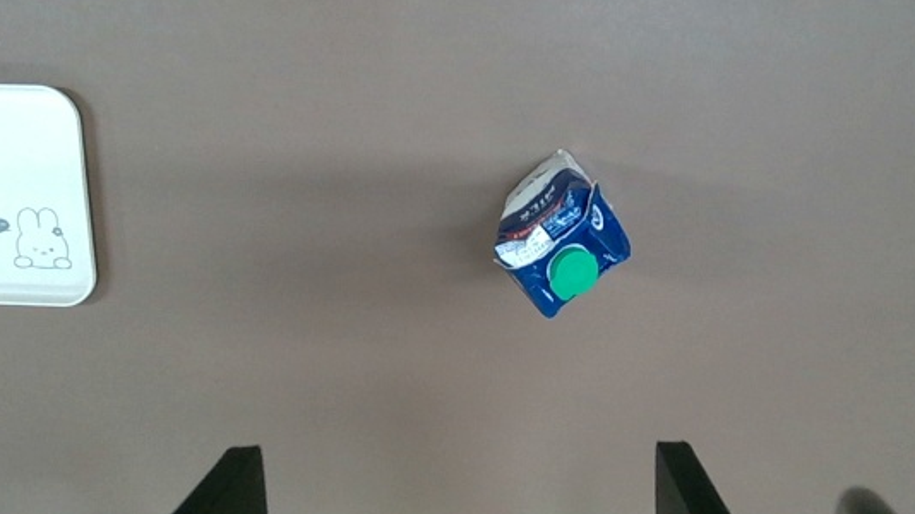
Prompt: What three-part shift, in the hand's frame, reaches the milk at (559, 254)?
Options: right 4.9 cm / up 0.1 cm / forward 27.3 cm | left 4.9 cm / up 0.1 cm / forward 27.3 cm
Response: right 4.9 cm / up 0.1 cm / forward 27.3 cm

